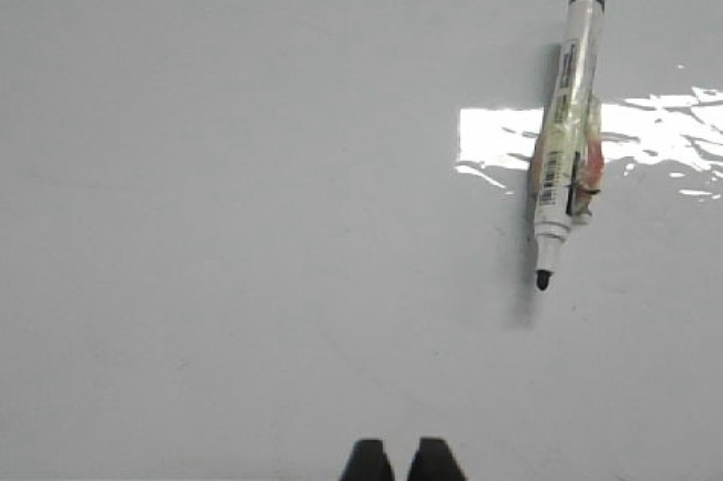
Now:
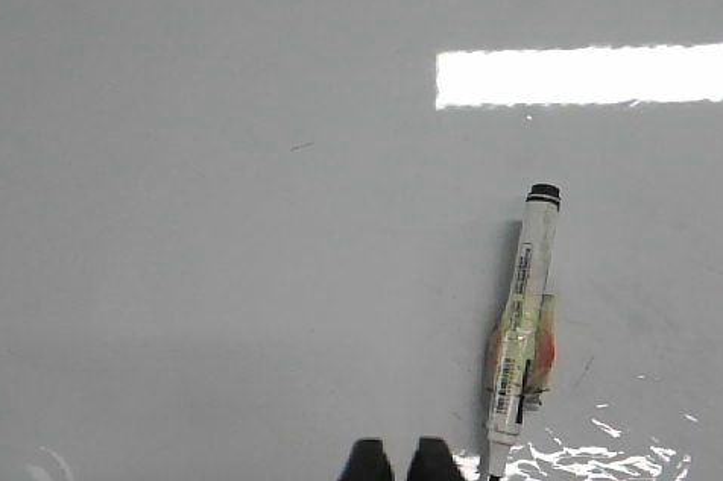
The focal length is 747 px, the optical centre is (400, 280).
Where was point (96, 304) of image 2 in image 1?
[120, 124]
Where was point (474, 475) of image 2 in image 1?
[520, 289]
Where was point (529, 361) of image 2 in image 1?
[578, 154]
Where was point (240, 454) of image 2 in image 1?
[268, 268]
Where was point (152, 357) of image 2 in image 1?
[176, 174]
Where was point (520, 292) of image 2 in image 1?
[565, 85]
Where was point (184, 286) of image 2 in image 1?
[211, 106]
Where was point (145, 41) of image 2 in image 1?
out of view
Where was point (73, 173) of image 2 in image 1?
[102, 4]
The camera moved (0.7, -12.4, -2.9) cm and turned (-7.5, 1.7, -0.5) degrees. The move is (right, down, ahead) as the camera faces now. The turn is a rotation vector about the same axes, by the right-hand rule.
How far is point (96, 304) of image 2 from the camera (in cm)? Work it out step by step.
Match in image 1: (120, 124)
Lens distortion: small
Without the rotation = (120, 124) rotated by (7.5, -1.7, 0.5) degrees = (85, 13)
Parallax in y = 13 - 304 = -291 px
Pixels from centre = 13 - 280 = -267 px
Depth = (focal length * move down - pixels from centre * move ahead) / parallax = (747 * (-12.4) - (-267) * (-2.9)) / (-291) = (-9262.8 - 774.3) / (-291) = -10037.1 / (-291) = 34.5 cm
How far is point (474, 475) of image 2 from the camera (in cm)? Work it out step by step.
Match in image 1: (520, 289)
Lens distortion: small
Without the rotation = (520, 289) rotated by (7.5, -1.7, 0.5) degrees = (498, 192)
Parallax in y = 192 - 475 = -283 px
Pixels from centre = 192 - 280 = -88 px
Depth = (focal length * move down - pixels from centre * move ahead) / parallax = (747 * (-12.4) - (-88) * (-2.9)) / (-283) = (-9262.8 - 255.2) / (-283) = -9518 / (-283) = 33.6 cm
